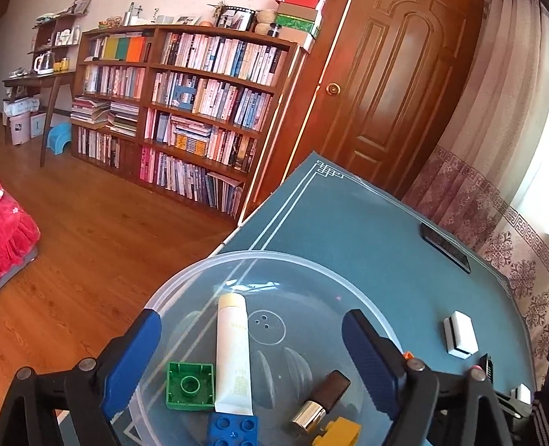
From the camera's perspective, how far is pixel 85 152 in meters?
1.542

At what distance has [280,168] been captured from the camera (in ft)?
4.739

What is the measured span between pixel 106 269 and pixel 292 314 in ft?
3.384

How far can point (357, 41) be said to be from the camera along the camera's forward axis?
3.292 feet

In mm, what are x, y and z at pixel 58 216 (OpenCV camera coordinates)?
(-1205, -69, 1027)

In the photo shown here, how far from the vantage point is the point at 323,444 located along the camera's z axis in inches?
4.53

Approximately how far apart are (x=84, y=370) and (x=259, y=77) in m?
1.329

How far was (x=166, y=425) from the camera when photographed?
11.1cm

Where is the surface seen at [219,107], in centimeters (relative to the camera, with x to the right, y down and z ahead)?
(-28.4, -63.0, 124.2)

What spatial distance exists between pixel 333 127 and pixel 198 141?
758 millimetres

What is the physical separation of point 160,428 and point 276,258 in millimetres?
178

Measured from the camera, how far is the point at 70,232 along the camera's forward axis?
0.983 metres

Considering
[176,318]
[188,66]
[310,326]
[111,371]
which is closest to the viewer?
[111,371]

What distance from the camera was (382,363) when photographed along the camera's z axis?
0.074 metres

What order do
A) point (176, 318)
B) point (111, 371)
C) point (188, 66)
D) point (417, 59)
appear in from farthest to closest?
point (188, 66), point (417, 59), point (176, 318), point (111, 371)

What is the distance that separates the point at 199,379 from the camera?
138mm

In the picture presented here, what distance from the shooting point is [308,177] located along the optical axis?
51.5 centimetres

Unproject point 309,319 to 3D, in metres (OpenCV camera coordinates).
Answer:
(0.036, 0.092, 0.230)

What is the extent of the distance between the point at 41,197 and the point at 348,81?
1.937 meters

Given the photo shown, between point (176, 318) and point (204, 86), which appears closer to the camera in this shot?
point (176, 318)

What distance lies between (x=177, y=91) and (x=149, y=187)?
0.661 meters

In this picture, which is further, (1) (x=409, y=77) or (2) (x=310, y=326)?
(1) (x=409, y=77)
